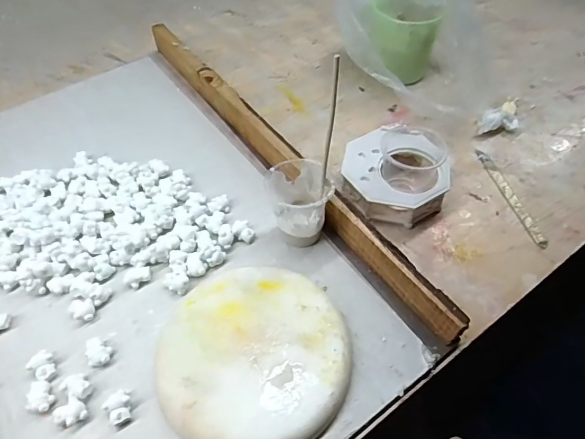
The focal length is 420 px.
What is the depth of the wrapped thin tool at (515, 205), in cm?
48.2
